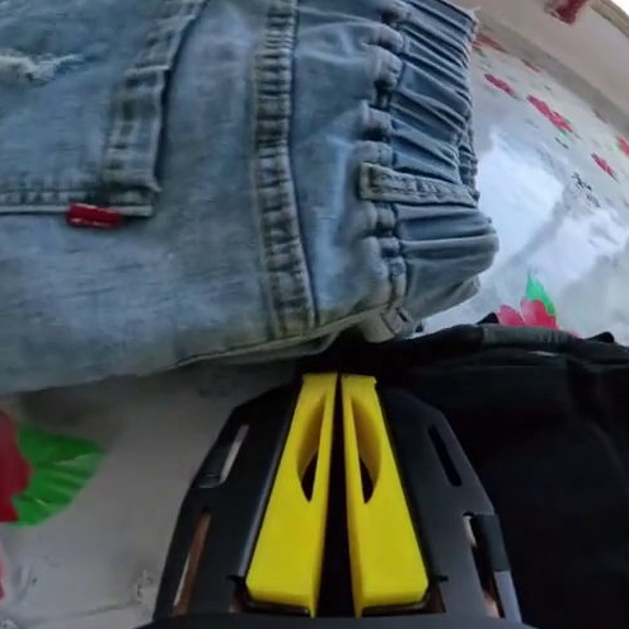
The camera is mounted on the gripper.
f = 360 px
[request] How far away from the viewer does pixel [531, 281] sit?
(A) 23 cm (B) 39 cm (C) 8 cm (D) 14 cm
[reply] (B) 39 cm
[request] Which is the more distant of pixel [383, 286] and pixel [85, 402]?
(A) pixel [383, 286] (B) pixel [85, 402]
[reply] (B) pixel [85, 402]
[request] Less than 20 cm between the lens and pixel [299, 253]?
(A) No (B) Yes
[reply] (B) Yes
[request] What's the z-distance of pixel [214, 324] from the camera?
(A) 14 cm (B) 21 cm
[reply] (A) 14 cm
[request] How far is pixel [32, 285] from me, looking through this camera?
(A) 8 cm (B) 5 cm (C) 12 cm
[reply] (C) 12 cm
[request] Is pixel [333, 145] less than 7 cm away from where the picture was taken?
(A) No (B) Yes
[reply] (A) No
